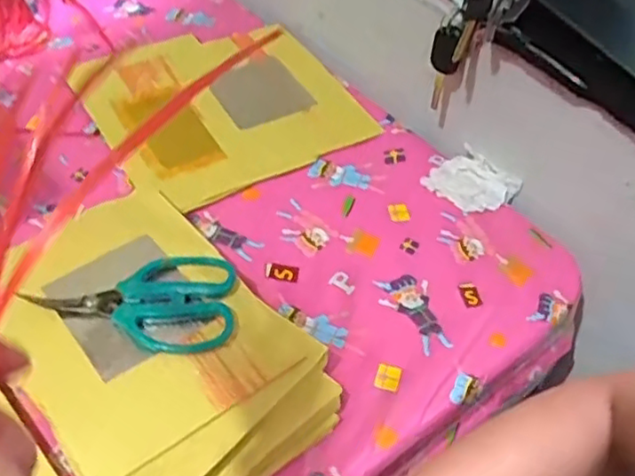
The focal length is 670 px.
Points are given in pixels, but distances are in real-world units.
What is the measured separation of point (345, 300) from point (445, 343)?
0.088m

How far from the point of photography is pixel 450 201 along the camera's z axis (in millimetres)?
622

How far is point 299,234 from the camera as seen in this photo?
1.969ft

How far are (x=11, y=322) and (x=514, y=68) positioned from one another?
1.473 feet

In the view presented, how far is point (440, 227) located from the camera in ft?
1.986

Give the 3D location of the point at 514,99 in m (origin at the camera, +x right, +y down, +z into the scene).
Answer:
(0.177, -0.124, 0.602)

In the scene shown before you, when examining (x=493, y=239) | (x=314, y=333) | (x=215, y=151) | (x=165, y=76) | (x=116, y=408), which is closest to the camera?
(x=116, y=408)

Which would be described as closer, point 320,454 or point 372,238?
point 320,454

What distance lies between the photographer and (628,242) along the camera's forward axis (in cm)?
55.6

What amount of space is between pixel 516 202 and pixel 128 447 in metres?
0.406

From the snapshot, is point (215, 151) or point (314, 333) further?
point (215, 151)

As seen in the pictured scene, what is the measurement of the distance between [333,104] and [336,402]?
1.169 ft

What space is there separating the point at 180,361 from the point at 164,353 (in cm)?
1.3

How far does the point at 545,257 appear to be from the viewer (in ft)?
1.938

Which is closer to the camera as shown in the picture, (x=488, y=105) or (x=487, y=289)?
(x=487, y=289)

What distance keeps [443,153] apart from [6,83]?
475mm

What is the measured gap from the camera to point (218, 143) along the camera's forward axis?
26.40 inches

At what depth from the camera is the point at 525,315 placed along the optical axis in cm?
54.9

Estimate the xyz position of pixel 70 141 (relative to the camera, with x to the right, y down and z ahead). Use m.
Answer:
(-0.245, -0.096, 0.666)

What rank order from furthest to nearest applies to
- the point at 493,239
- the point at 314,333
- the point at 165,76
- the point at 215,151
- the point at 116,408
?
1. the point at 165,76
2. the point at 215,151
3. the point at 493,239
4. the point at 314,333
5. the point at 116,408

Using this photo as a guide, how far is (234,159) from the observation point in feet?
2.167

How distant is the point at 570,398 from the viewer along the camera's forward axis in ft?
1.190

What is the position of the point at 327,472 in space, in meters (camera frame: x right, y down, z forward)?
(0.007, 0.159, 0.455)
